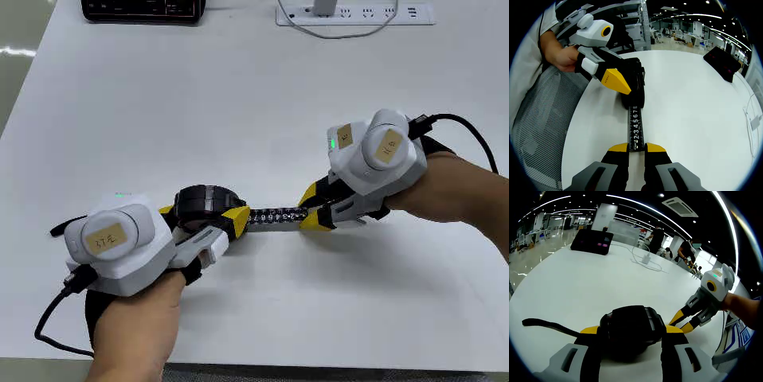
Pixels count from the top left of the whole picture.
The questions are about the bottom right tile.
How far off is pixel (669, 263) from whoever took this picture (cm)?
101.3 centimetres
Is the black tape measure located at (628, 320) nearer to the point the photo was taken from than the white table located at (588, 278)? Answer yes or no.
Yes
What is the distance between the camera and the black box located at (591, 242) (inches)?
14.5 inches
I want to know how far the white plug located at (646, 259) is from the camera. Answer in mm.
495 millimetres
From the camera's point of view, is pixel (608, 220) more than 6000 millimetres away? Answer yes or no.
No
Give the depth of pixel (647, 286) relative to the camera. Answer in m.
0.311 metres
